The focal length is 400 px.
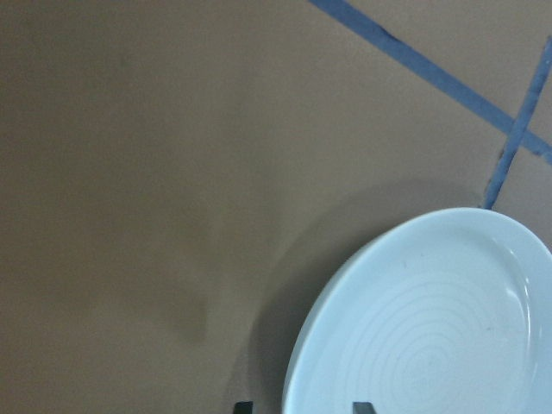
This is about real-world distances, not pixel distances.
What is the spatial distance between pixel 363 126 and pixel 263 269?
0.084 metres

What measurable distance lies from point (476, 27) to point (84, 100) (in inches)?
7.67

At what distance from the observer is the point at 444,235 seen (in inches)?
8.07

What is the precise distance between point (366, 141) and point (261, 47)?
2.62 inches

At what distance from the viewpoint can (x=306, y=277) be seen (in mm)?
195

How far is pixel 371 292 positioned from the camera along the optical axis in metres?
0.201

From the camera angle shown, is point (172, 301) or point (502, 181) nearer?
point (172, 301)

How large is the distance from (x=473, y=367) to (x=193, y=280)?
0.569 feet

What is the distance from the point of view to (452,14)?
0.670 feet

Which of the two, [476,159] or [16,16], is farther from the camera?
[476,159]

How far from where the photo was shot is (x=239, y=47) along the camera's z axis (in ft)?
0.566

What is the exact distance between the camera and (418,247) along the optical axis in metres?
0.204

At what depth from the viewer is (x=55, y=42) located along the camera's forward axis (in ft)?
0.496

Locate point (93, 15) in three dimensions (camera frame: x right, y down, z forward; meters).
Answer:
(-0.070, -0.075, 0.154)

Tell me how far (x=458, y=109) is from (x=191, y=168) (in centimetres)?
14.3

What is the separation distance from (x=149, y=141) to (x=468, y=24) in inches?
6.78

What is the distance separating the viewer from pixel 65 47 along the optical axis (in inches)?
5.99

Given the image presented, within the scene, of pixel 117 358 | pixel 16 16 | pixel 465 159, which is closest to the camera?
pixel 16 16

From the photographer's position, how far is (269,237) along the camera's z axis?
0.615 ft

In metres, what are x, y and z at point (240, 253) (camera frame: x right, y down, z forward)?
(-0.017, 0.020, 0.184)

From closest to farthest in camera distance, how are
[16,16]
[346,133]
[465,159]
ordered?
1. [16,16]
2. [346,133]
3. [465,159]

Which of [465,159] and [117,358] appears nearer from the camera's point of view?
[117,358]

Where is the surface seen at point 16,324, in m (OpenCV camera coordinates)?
(-0.103, 0.046, 0.158)
